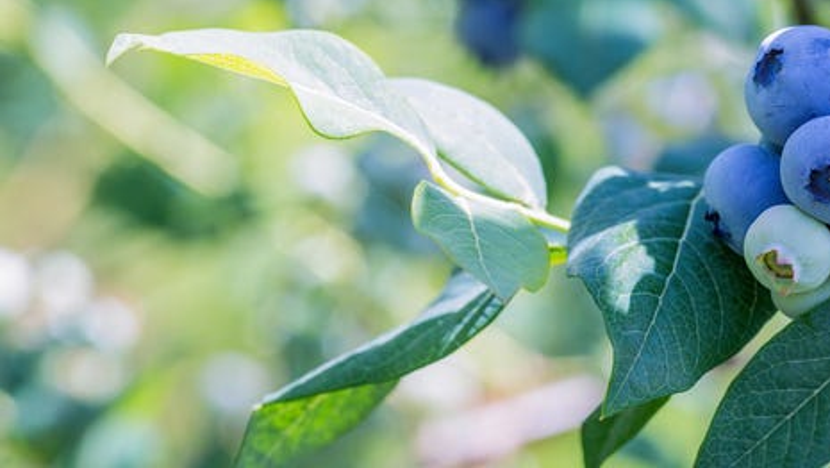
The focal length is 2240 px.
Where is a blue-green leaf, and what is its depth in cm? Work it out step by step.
Position in the image: (661, 283)
Endpoints: (618, 168), (693, 383)
Size in pixels = √((693 - 618)² + (383 - 168)²) = 228 px
Real size ≈ 3.1 cm
Depth = focal length · real size / size in pixels = 2240 · 3.1 / 228 = 30.5 cm
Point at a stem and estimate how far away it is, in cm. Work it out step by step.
Position in the image: (482, 199)
Endpoints: (420, 154), (568, 231)
Size in pixels = √((568 - 420)² + (231 - 154)²) = 167 px
Real size ≈ 2.5 cm
Depth = focal length · real size / size in pixels = 2240 · 2.5 / 167 = 33.5 cm
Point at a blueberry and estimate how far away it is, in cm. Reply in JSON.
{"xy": [800, 79], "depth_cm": 29.7}
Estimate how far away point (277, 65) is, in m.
0.300
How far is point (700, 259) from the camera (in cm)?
30.9
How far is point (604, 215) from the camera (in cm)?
31.8
